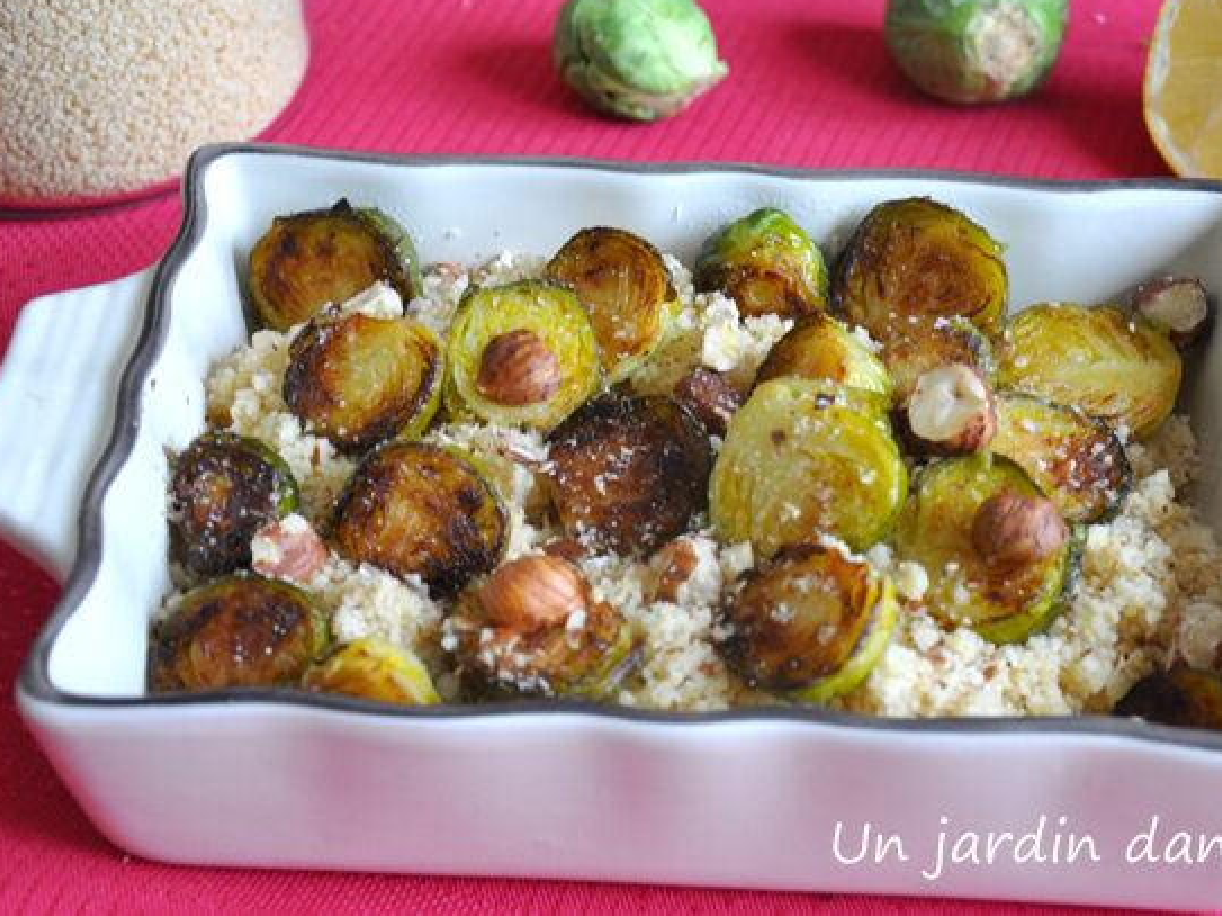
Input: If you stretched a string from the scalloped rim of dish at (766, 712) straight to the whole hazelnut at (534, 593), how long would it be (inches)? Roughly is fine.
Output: 2 inches.
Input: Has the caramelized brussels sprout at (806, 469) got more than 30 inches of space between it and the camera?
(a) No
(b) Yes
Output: a
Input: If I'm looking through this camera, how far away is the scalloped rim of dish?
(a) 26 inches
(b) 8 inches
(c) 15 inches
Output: c
